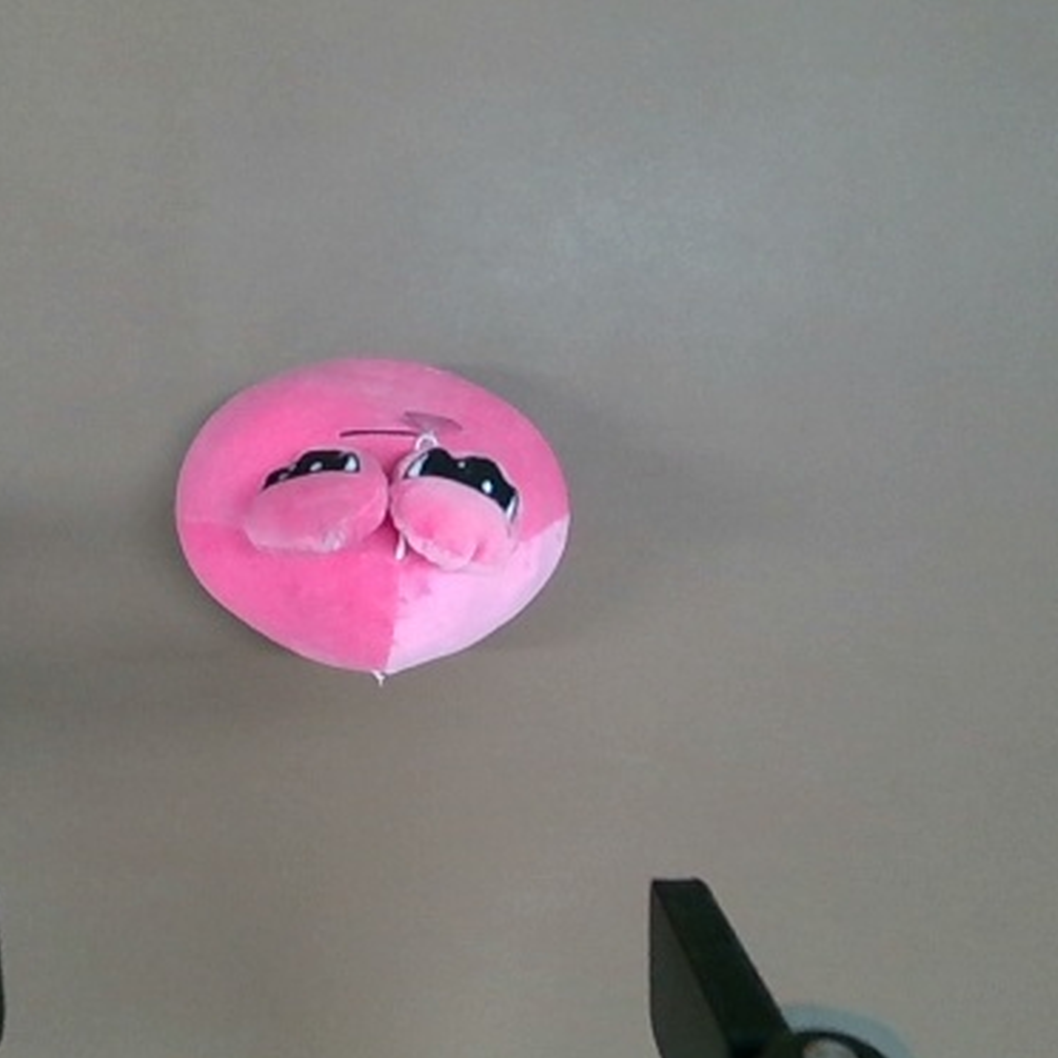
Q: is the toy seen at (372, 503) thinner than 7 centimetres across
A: No
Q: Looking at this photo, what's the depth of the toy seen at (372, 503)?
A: 43.2 centimetres
